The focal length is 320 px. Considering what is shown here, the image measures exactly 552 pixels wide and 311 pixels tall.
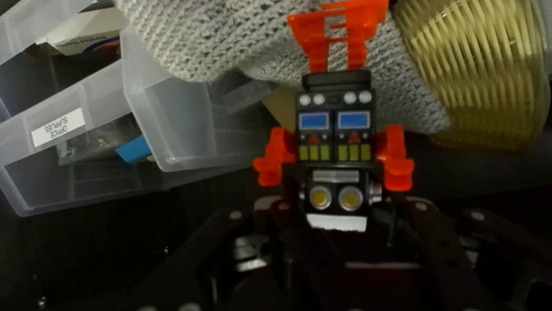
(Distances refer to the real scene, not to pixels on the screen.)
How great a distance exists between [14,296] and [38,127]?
0.697 ft

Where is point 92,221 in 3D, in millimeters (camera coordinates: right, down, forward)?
(-287, 103, 494)

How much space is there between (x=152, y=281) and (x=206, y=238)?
22mm

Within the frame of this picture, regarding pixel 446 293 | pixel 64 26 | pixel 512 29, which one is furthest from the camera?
pixel 64 26

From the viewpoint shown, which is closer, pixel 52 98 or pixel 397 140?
pixel 397 140

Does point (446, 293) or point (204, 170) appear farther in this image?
point (204, 170)

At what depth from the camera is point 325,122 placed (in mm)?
126

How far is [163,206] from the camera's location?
0.625 m

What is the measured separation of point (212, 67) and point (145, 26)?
0.166 feet

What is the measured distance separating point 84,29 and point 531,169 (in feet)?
1.934

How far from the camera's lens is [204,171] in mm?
593

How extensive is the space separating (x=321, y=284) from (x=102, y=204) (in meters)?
0.530

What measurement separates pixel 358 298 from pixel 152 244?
1.912ft

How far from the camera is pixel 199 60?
0.205 meters

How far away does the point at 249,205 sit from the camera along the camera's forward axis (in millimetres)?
586

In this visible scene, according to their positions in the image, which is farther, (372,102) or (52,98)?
(52,98)

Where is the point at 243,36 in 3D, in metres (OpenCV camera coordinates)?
(-0.020, -0.072, 0.190)

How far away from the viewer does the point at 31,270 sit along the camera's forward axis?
1.334 ft

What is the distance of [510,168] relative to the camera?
1.328 ft

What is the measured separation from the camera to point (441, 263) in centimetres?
8.7

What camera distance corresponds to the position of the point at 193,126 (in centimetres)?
28.9

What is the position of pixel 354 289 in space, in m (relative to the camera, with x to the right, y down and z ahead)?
(0.018, 0.032, 0.075)

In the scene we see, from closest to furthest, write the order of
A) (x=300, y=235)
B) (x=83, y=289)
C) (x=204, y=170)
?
(x=300, y=235)
(x=83, y=289)
(x=204, y=170)
